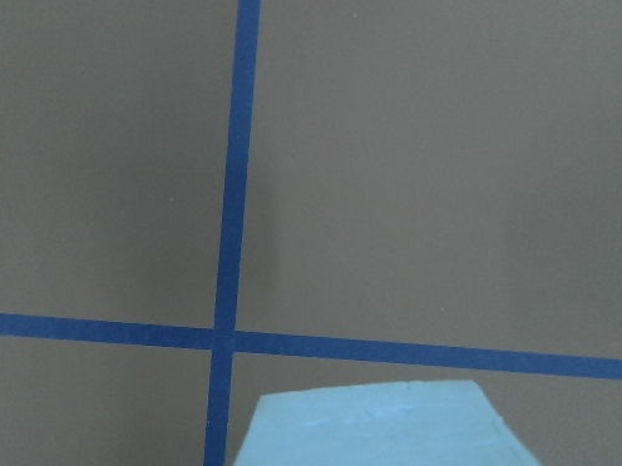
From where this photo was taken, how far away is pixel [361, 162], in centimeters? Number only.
27.2
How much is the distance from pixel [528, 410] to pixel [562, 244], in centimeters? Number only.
8.2
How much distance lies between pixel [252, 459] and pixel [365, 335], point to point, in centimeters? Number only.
16.0
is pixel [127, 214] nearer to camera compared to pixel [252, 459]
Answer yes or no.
No
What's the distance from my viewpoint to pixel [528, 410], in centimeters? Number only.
27.5
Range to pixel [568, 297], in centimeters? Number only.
27.4
